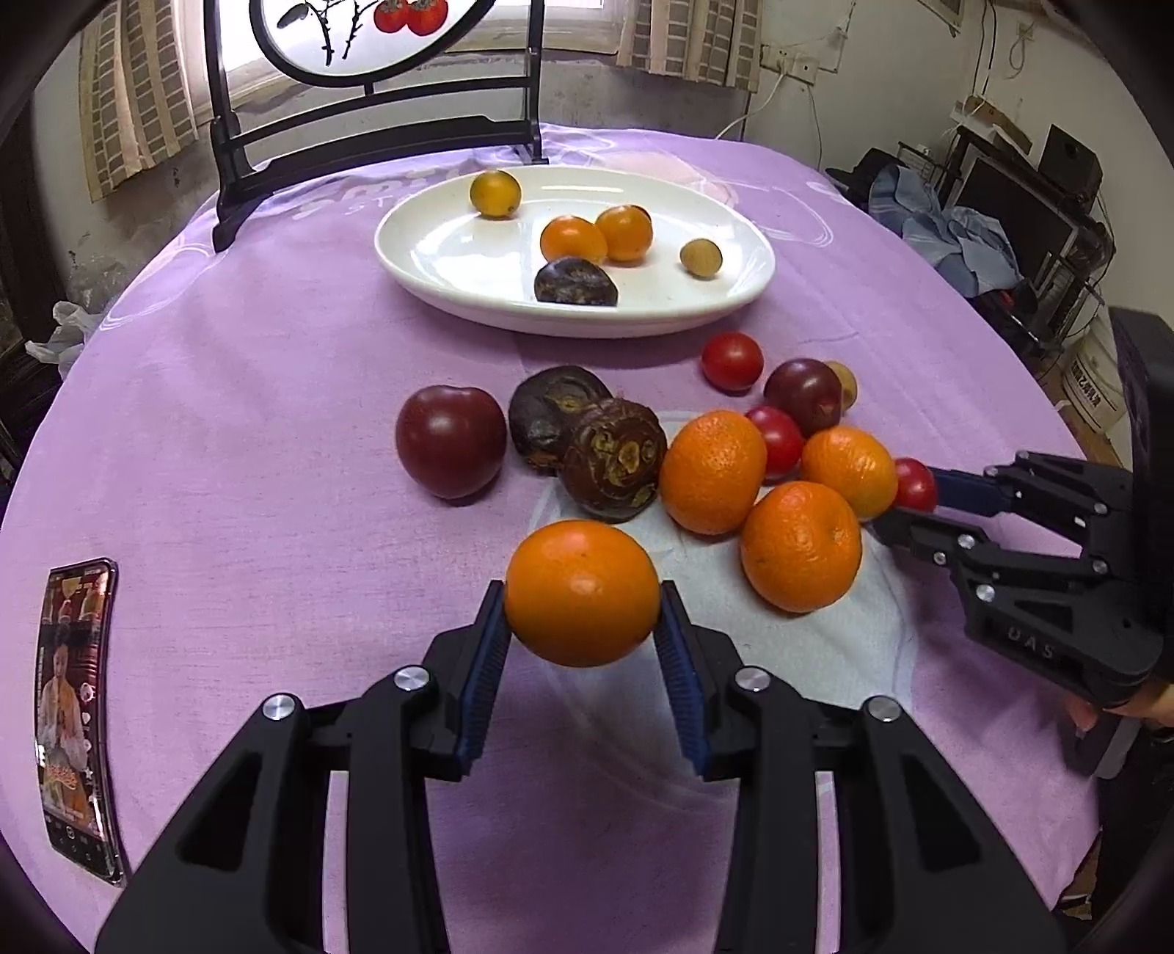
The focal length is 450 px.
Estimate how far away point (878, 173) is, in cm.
76.5
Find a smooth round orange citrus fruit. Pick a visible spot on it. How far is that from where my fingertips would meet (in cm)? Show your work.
Where the fingertips would meet: pixel (578, 600), depth ≈ 13.1 cm
Smooth round orange citrus fruit: pixel (582, 592), depth ≈ 9.7 cm
Ahead = object depth − fingertip depth = 9.7 − 13.1 = -3.4 cm
Right of the fingertips ≈ 0.1 cm
Down from the fingertips ≈ -1.1 cm
Total distance = √(ahead² + right² + down²) = √((-3.4)² + 0.1² + (-1.1)²) = 3.6 cm
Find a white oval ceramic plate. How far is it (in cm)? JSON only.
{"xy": [439, 257], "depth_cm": 25.8}
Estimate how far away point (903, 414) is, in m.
0.220
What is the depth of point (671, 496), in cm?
14.8
